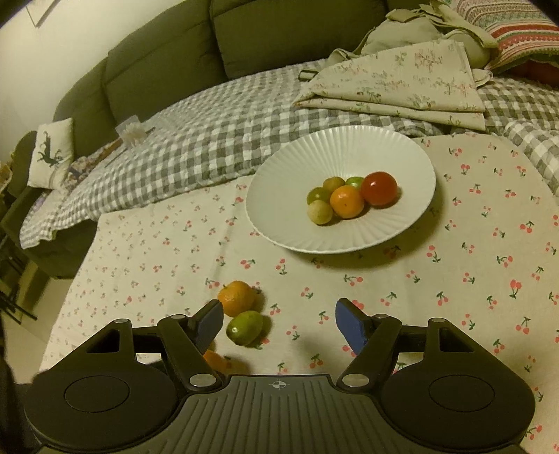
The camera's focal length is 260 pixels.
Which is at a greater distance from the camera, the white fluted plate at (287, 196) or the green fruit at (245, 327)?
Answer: the white fluted plate
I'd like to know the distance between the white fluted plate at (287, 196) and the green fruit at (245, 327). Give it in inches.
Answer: 6.6 inches
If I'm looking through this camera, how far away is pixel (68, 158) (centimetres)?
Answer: 92.5 centimetres
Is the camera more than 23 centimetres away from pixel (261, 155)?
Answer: yes
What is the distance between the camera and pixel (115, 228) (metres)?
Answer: 0.477 metres
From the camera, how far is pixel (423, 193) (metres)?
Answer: 0.219 metres
